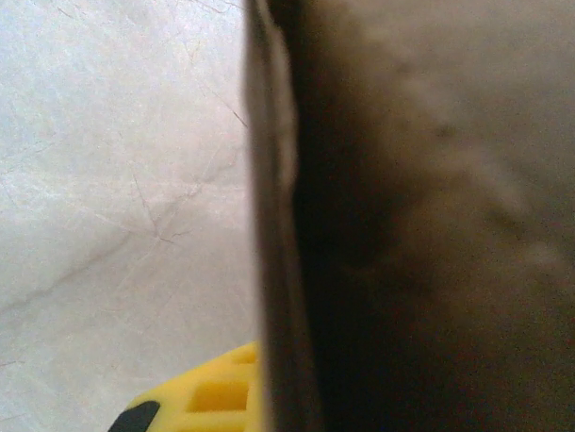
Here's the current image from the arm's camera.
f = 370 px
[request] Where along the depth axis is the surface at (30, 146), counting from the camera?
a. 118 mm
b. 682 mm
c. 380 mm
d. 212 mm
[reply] a.
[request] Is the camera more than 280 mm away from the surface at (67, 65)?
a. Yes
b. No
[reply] b.
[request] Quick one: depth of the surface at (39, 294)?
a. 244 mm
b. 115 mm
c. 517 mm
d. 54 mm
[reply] b.
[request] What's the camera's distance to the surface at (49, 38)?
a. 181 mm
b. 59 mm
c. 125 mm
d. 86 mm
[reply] c.
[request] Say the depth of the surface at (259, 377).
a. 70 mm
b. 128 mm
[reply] a.
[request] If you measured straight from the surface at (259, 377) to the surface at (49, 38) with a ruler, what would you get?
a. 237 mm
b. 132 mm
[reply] b.
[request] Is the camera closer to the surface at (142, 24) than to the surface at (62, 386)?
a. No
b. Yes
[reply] a.
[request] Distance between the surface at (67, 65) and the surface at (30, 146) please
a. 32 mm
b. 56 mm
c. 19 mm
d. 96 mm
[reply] a.
